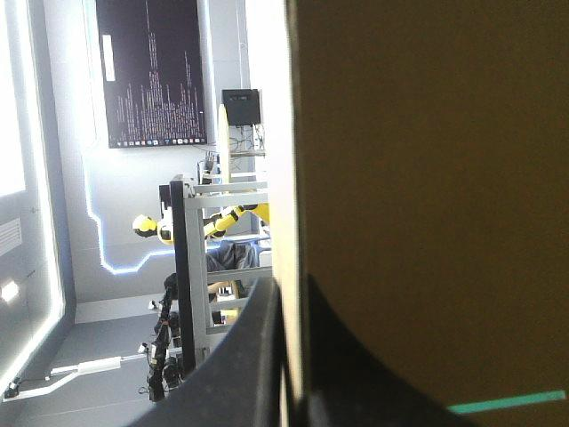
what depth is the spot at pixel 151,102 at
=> 5833 mm or so.
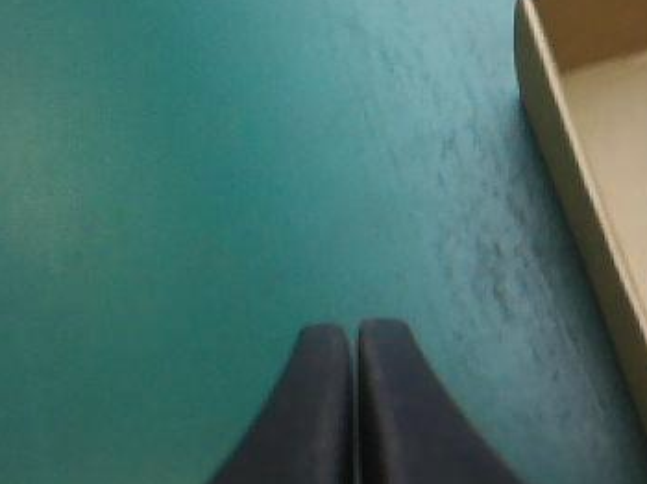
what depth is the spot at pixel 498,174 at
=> 427 mm or so.
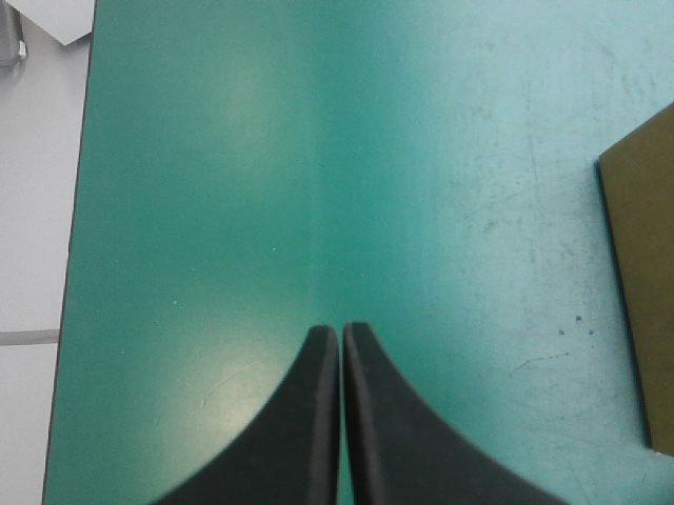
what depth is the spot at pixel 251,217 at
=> 384 mm or so.
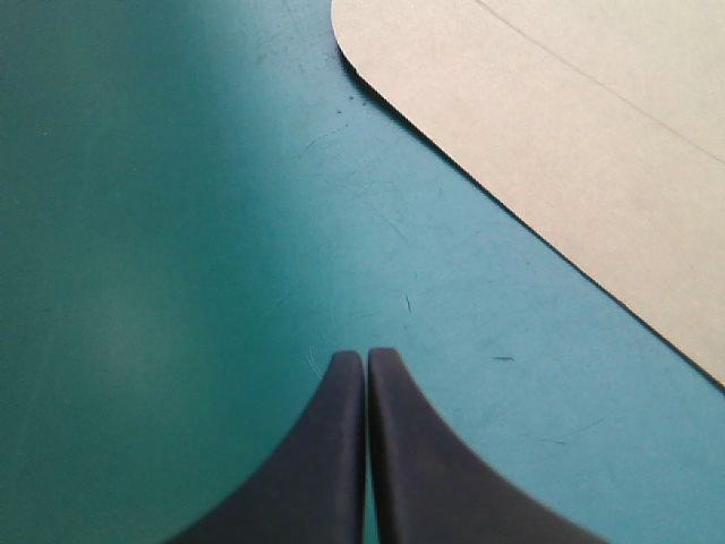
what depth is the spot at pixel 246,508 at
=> 65 mm or so.
